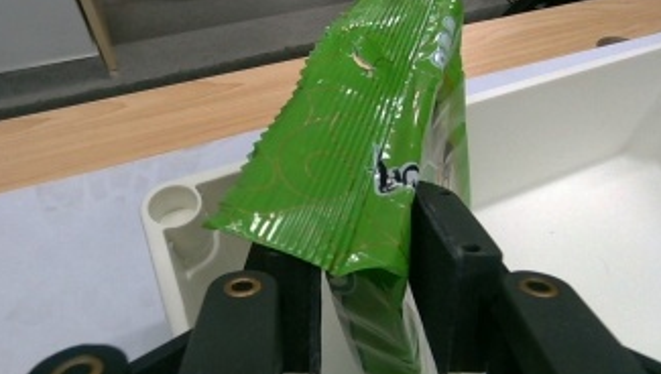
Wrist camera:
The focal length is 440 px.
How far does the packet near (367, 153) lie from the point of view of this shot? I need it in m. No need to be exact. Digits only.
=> 0.09
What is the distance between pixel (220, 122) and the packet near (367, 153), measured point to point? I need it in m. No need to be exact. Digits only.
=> 0.23
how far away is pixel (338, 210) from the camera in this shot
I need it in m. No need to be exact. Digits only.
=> 0.08
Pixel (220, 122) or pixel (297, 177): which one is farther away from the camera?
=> pixel (220, 122)
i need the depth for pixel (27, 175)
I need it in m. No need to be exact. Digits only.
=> 0.26
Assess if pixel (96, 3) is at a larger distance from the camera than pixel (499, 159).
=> Yes.
